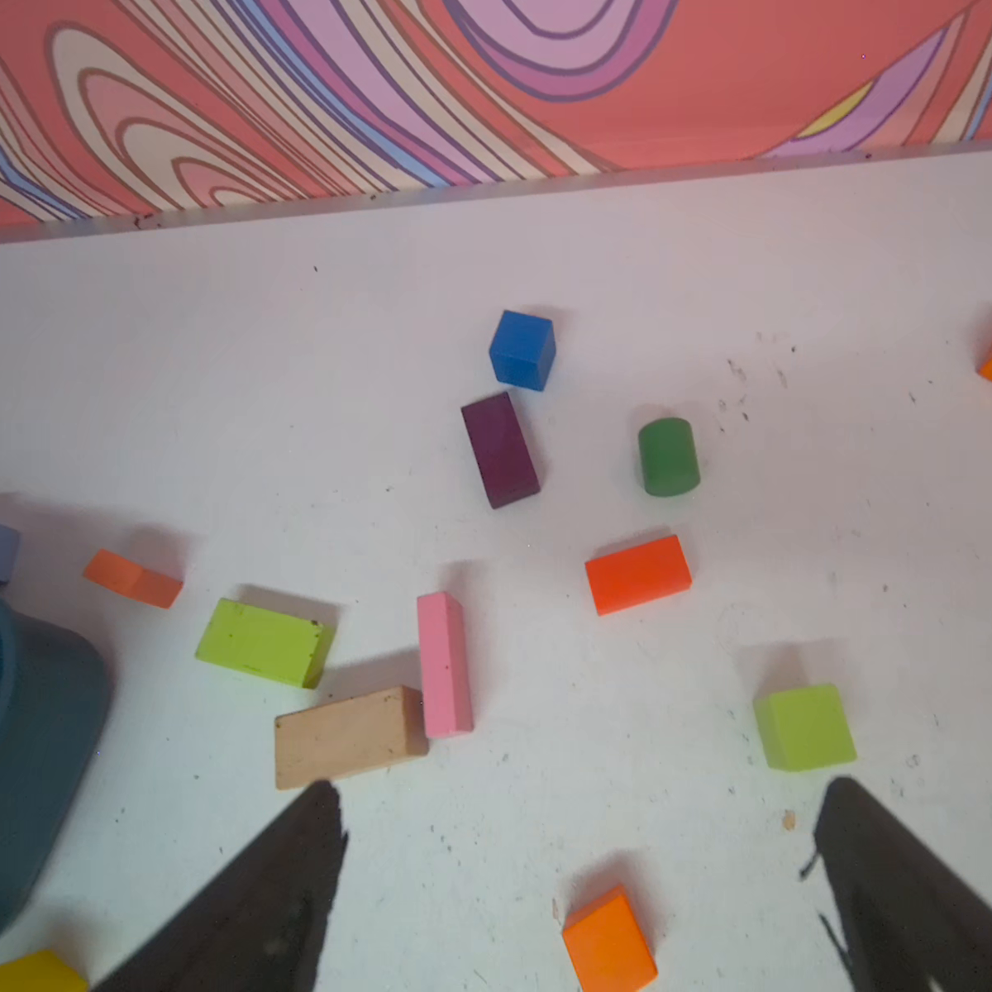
**The purple brick near (x=503, y=460) — how far ahead of the fingertips along the approach axis, in inches? Round it. Answer in JSON.**
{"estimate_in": 9}

**The blue cube near (x=526, y=339) — how far ahead of the fingertips along the approach axis, in inches? Round it. Answer in JSON.**
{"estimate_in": 10}

**The green cylinder near (x=669, y=460) — how far ahead of the fingertips along the approach axis, in inches? Round it. Answer in JSON.**
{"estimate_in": 8}

